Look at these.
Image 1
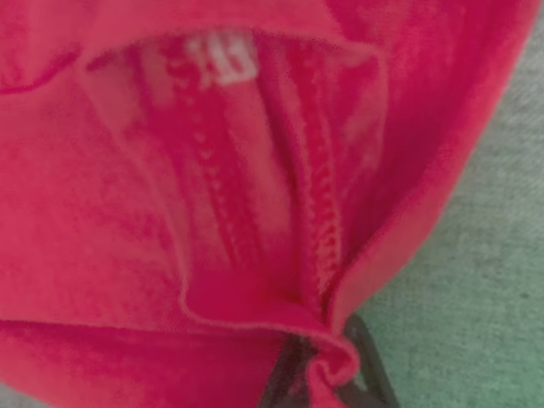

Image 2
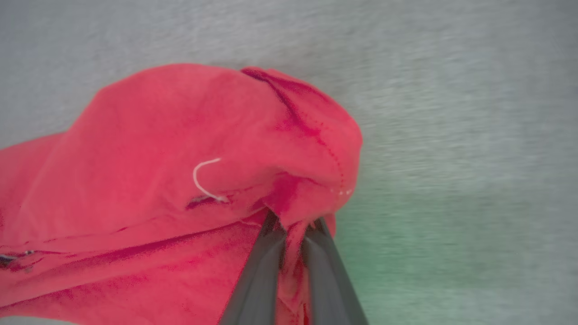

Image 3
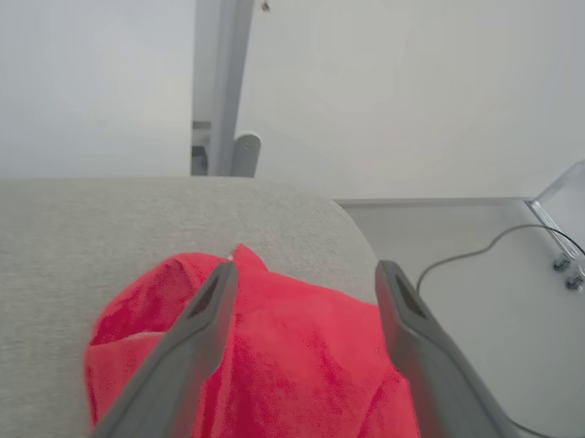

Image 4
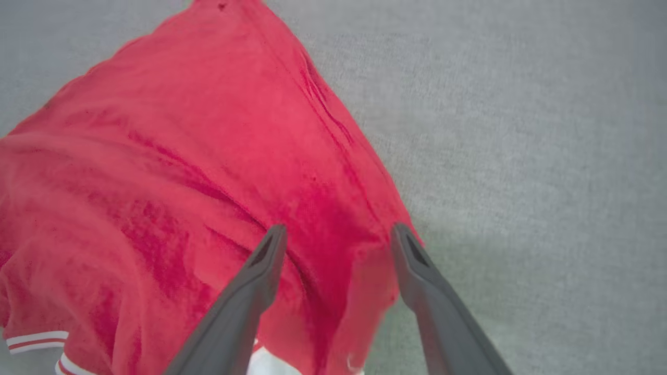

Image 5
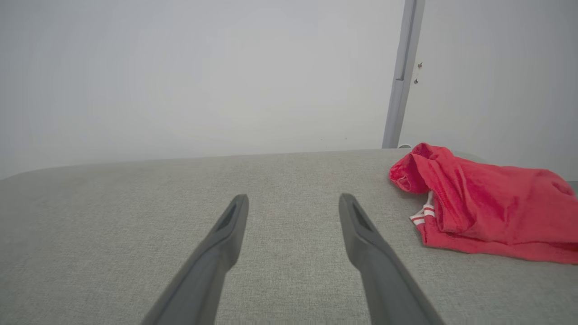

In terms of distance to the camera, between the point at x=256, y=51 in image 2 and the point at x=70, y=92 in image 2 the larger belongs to the point at x=70, y=92 in image 2.
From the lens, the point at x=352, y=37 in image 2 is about 11.7 cm away.
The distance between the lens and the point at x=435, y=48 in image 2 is 10.9 cm.
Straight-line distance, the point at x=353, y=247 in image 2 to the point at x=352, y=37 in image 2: 11.1 cm.
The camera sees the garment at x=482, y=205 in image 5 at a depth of 23.2 cm.
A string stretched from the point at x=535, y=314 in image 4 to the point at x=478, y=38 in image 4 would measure 20.3 cm.
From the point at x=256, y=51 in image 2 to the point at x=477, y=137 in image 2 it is 12.3 cm.
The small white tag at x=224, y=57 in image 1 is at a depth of 8.1 cm.
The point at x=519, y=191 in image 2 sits 9.9 cm from the camera.
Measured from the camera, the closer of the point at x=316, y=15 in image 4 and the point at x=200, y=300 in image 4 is the point at x=200, y=300 in image 4.
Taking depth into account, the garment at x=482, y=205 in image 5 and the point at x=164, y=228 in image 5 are 37.0 cm apart.
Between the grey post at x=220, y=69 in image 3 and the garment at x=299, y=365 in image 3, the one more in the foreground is the garment.
